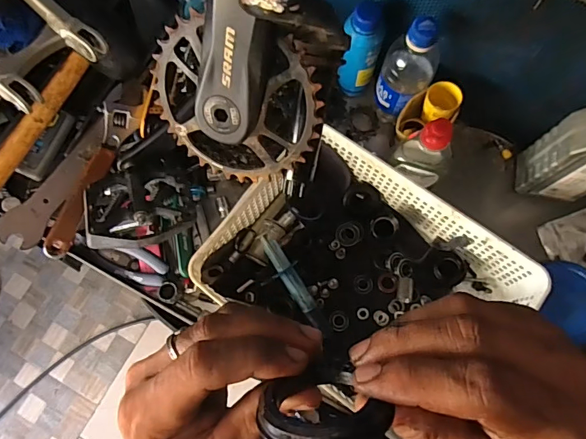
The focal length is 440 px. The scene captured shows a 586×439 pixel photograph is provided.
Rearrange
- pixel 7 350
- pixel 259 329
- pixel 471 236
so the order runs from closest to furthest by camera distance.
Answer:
pixel 259 329 < pixel 471 236 < pixel 7 350

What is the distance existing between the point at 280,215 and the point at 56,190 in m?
0.28

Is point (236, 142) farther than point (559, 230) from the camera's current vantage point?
No

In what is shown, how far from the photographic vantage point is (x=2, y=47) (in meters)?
0.54

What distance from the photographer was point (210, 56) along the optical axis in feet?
0.98

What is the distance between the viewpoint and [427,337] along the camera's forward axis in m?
0.18

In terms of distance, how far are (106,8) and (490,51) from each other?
467 mm

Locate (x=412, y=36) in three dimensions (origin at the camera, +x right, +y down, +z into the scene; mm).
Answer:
(128, -197, 485)

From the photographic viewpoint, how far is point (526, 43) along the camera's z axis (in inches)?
19.13

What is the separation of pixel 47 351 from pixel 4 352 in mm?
127

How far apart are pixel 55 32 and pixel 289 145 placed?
0.30 meters

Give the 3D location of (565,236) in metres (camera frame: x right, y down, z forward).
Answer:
(0.354, 0.022, 0.587)

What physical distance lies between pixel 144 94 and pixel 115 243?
242mm

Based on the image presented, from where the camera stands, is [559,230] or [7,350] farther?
[7,350]

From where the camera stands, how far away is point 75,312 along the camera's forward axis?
1381 mm

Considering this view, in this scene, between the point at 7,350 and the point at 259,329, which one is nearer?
the point at 259,329

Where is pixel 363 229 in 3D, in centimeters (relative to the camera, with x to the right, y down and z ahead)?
(9.0, 1.4, 57.2)

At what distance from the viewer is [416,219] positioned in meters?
0.57

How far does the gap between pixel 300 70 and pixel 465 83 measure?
34.4 centimetres

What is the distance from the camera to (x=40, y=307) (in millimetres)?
1380

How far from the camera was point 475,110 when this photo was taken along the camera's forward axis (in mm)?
605

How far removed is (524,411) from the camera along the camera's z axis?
0.536 ft

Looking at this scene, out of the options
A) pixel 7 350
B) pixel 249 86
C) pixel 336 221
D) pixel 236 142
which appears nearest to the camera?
pixel 249 86
